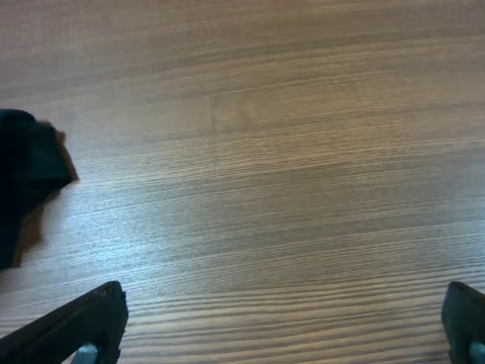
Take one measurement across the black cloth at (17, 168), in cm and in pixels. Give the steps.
Actual span: about 13.4 cm
Opposite edges: (17, 110), (17, 240)
Span in the image = 240 - 110 = 130 px
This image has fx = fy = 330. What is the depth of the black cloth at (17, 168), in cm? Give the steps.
Distance = focal length * actual span / span in the image = 330 * 13.4 / 130 = 34.0 cm
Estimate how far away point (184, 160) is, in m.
0.36
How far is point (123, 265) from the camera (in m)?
0.33
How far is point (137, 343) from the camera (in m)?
0.31
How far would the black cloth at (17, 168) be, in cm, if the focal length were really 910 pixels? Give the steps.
Distance = focal length * actual span / span in the image = 910 * 13.4 / 130 = 93.8 cm
